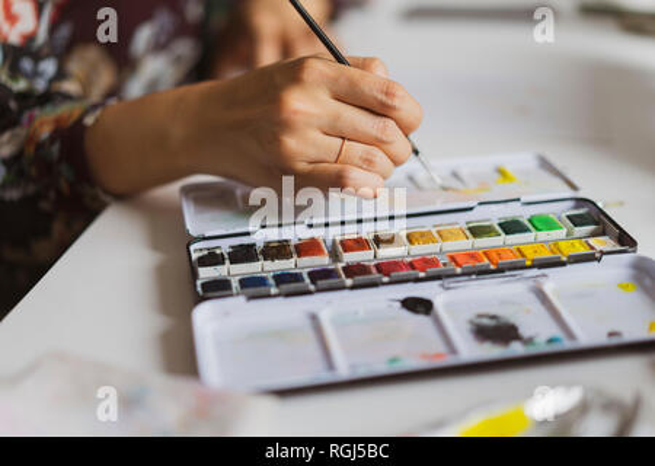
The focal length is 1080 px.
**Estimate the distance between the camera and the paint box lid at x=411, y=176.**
58.2 cm.

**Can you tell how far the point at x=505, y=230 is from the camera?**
51.4 cm.

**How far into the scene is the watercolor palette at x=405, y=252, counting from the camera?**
50.3 cm.

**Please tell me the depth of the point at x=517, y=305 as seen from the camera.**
46.9 cm.

